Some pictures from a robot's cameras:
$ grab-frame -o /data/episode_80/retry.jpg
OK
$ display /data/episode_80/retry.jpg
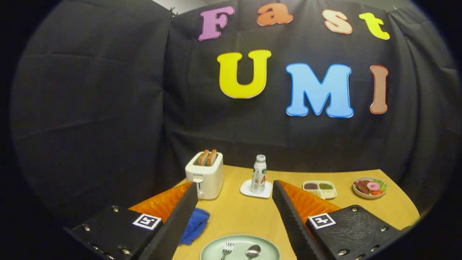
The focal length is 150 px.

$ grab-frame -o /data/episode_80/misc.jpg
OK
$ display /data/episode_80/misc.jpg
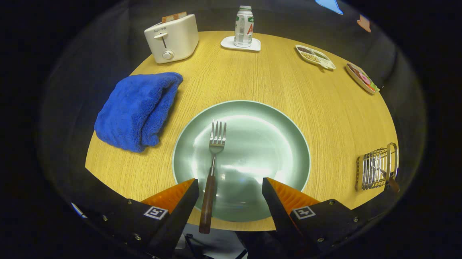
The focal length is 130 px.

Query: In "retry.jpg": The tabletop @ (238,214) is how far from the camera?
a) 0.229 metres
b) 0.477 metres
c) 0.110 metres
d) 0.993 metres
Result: b)
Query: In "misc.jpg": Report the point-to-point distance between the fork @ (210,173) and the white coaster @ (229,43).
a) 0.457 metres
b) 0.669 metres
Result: a)
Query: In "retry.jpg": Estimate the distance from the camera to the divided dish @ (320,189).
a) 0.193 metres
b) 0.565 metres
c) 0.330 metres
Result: b)
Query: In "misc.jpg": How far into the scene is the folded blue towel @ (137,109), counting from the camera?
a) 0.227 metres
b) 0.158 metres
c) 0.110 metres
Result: b)
